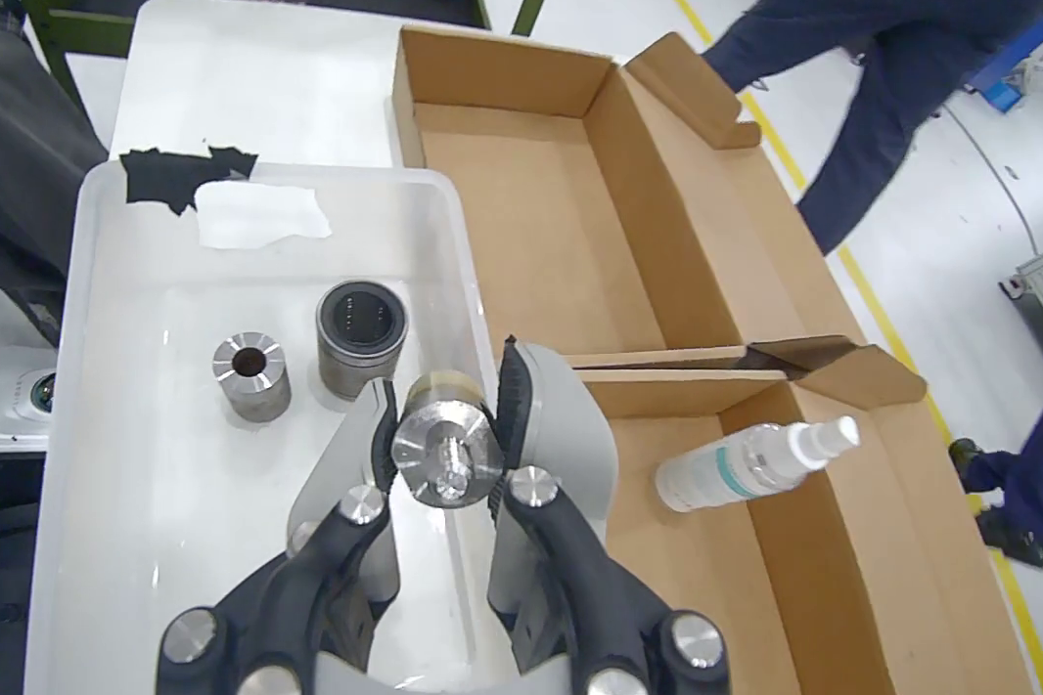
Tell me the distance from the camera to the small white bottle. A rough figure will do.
10 inches

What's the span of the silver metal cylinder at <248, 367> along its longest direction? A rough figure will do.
2 inches

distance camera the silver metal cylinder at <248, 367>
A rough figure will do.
11 inches

